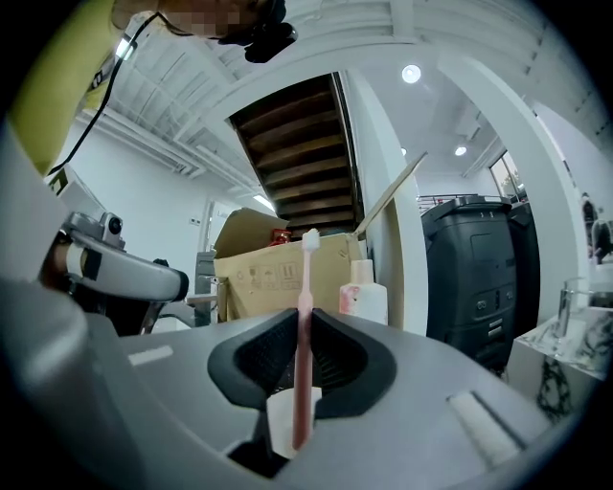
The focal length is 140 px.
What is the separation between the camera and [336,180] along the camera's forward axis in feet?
5.934

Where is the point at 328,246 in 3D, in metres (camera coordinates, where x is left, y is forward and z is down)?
(-0.046, 0.316, 0.013)

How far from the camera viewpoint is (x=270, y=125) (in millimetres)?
1423

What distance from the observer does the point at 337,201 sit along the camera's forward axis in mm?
1998

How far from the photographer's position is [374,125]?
1.934 ft

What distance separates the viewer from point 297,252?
1.125ft

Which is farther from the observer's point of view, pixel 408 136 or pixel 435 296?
pixel 408 136

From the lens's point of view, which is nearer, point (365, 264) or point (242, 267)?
point (365, 264)

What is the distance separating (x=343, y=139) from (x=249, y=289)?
1690 millimetres

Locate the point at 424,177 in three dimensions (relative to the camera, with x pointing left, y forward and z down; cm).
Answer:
(-468.4, 456.5, -252.0)

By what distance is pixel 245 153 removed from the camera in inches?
68.66

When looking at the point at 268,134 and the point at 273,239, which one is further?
the point at 268,134

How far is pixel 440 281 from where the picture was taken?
1.703ft

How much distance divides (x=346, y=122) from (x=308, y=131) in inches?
17.30

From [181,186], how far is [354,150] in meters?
2.772

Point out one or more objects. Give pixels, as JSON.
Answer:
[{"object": "white cup", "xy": [280, 422]}, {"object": "toothbrush", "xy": [305, 274]}]

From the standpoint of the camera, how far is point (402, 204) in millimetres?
497

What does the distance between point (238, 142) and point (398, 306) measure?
2276 mm
